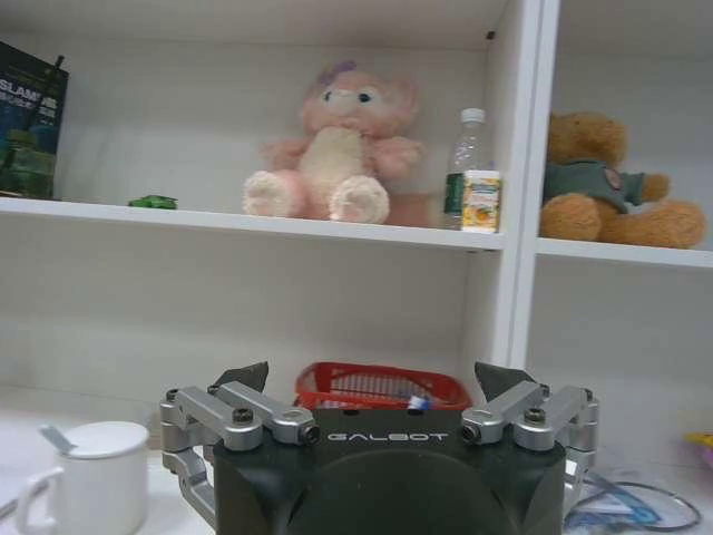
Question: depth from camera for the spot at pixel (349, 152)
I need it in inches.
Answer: 24.9 in

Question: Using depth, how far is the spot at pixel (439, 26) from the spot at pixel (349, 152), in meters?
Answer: 0.251 m

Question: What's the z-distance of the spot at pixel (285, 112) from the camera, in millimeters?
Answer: 769 mm

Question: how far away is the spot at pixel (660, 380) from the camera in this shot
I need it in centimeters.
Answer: 72.1 cm

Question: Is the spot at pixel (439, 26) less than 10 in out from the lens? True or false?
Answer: false

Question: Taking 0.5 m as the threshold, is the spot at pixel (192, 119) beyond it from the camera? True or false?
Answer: true

